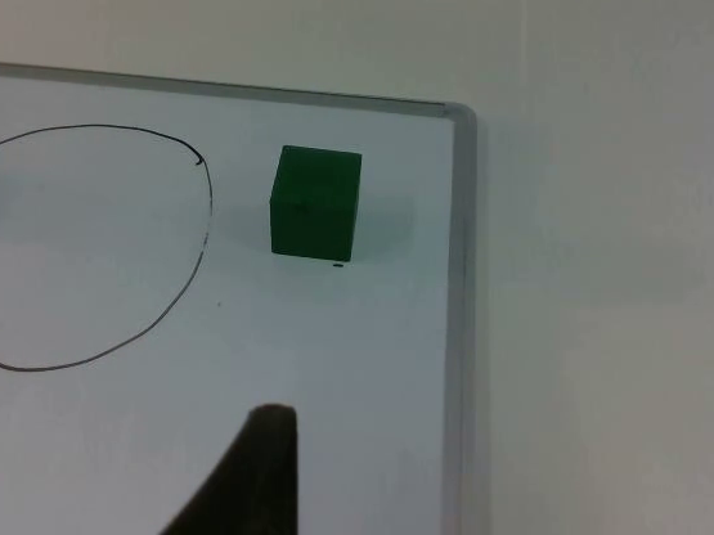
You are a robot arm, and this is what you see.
What's the green cube seen at x=314, y=199's width?
It's about 0.050 meters across.
